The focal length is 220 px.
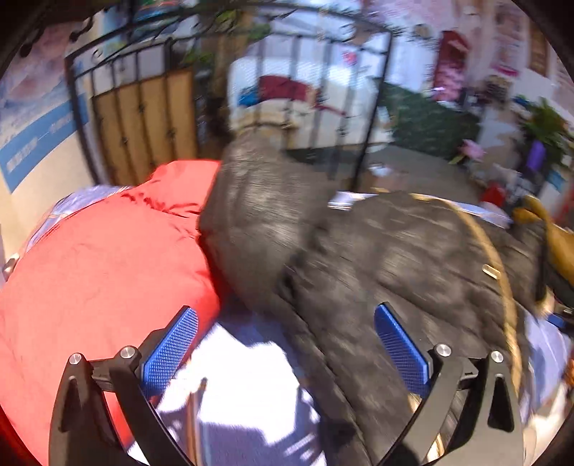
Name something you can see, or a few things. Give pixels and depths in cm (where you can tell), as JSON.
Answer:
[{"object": "blue-and-white patterned sheet", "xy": [248, 386], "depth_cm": 19.7}, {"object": "red puffy jacket", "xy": [93, 272]}, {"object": "black quilted jacket", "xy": [394, 258]}]

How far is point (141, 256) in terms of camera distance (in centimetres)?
18.7

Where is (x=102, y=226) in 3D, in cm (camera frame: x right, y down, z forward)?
(-21.5, -1.8, 19.2)

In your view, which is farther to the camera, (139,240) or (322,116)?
(322,116)

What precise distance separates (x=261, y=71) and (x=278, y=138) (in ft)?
2.22

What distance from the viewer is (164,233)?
21.4cm

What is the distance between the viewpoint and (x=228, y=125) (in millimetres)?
1143

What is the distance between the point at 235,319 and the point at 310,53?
98.19 inches

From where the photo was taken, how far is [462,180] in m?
1.87

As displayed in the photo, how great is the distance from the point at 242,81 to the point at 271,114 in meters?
0.48

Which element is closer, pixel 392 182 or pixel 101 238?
pixel 101 238

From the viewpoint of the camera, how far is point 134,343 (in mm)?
137

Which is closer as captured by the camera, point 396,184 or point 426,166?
point 396,184

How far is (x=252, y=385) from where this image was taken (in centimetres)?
19.8

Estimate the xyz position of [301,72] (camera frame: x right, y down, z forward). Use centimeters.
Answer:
(11.6, -127.3, 130.8)

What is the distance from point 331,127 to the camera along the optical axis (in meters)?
1.25

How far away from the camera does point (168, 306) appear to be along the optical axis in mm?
171

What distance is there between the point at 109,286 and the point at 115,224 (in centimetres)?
8.3
